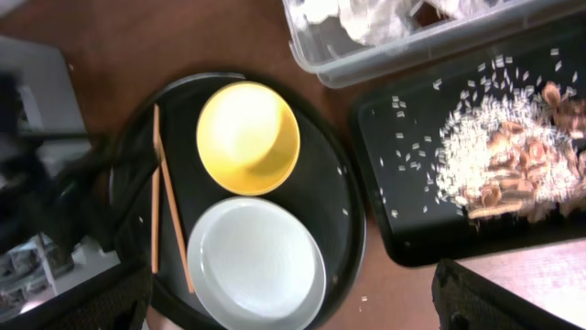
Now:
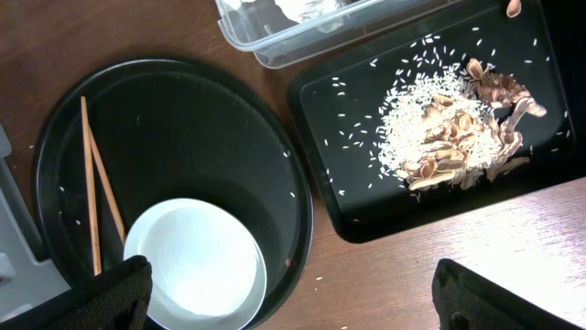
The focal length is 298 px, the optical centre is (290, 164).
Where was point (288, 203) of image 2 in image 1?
[339, 220]
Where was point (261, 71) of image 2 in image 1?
[321, 89]
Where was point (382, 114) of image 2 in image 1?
[443, 138]
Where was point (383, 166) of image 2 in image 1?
[440, 191]
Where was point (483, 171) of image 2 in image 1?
[556, 205]
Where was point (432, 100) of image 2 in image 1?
[500, 126]
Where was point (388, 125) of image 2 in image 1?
[449, 149]
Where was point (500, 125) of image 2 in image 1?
[579, 156]
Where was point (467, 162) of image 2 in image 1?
[537, 194]
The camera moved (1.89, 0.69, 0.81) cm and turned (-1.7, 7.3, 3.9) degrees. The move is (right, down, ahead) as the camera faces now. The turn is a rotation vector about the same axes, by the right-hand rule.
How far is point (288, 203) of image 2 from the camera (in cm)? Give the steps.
Match in image 1: (339, 220)
Lens distortion: small
Without the rotation = (339, 220) rotated by (1.7, -7.3, -3.9) degrees = (304, 208)
Shift in x = 304 - 288 = 16 px
Pixels from centre = 304 - 290 = 14 px
Depth = (focal length * move right - pixels from centre * move ahead) / shift = (298 * 1.89 - 14 * 0.81) / 16 = (563.22 - 11.34) / 16 = 551.88 / 16 = 34.5 cm
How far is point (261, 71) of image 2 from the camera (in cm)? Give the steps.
Match in image 1: (321, 89)
Lens distortion: small
Without the rotation = (321, 89) rotated by (1.7, -7.3, -3.9) degrees = (278, 79)
Shift in x = 278 - 261 = 17 px
Pixels from centre = 278 - 290 = -12 px
Depth = (focal length * move right - pixels from centre * move ahead) / shift = (298 * 1.89 - (-12) * 0.81) / 17 = (563.22 - (-9.72)) / 17 = 572.94 / 17 = 33.7 cm
